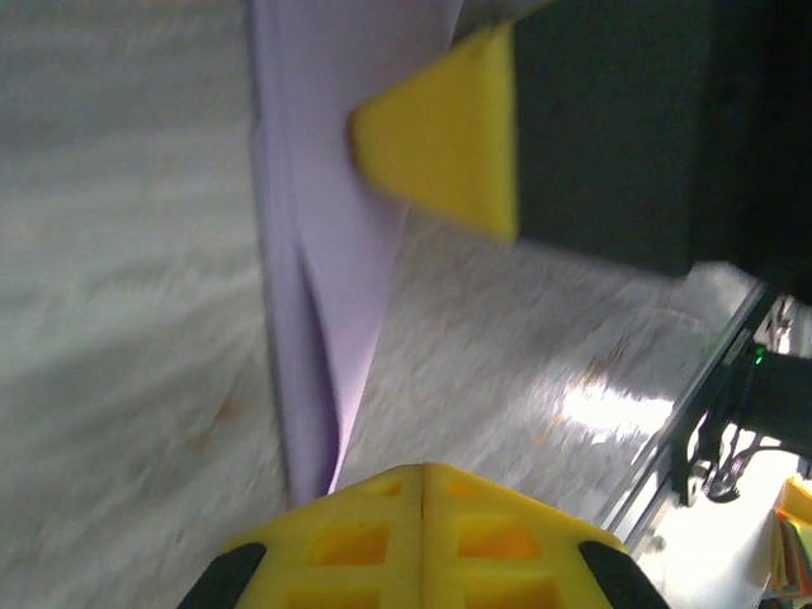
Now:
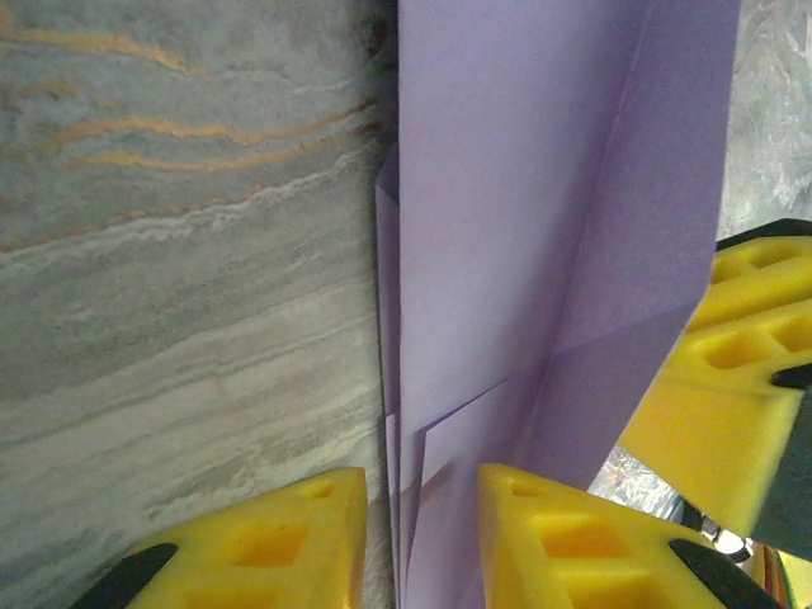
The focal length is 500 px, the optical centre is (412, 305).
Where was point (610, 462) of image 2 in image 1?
[570, 375]
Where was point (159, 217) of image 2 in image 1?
[79, 27]
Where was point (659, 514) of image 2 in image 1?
[639, 450]
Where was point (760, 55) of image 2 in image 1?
out of view
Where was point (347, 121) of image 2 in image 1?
out of view
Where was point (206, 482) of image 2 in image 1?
[137, 275]
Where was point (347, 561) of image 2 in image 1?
on the gripper
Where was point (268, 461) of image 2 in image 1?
[195, 270]
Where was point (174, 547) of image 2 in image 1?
on the gripper
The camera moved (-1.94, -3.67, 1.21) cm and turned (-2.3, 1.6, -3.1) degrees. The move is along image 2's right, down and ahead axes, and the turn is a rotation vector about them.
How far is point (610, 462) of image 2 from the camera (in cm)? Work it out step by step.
In image 1: (570, 375)
Lens distortion: small
With the camera's turn undone = (570, 375) rotated by (2.3, -1.6, 3.1) degrees = (551, 362)
Disparity in y = 362 - 462 = -100 px
Pixels from centre = 362 - 305 = 57 px
Depth = (focal length × move down - pixels from centre × move ahead) / disparity = (500 × (-3.67) - 57 × 1.21) / (-100) = (-1835 - 68.97) / (-100) = -1903.97 / (-100) = 19.0 cm
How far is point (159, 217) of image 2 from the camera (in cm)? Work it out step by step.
In image 1: (79, 27)
Lens distortion: small
With the camera's turn undone = (79, 27) rotated by (2.3, -1.6, 3.1) degrees = (67, -25)
Disparity in y = -25 - 217 = -242 px
Pixels from centre = -25 - 305 = -330 px
Depth = (focal length × move down - pixels from centre × move ahead) / disparity = (500 × (-3.67) - (-330) × 1.21) / (-242) = (-1835 - (-399.3)) / (-242) = -1435.7 / (-242) = 5.9 cm
